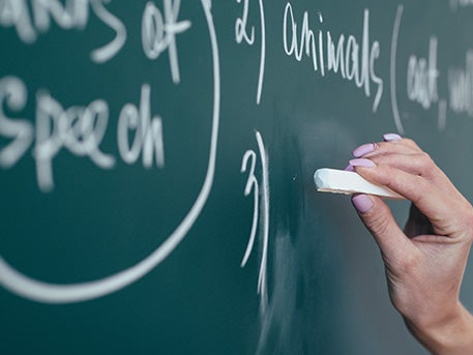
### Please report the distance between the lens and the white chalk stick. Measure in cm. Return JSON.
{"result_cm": 95.0}

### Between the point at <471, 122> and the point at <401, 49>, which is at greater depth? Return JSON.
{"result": "point at <471, 122>"}

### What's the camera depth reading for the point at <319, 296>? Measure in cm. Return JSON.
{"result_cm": 103.9}

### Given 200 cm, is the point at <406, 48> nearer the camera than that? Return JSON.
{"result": true}

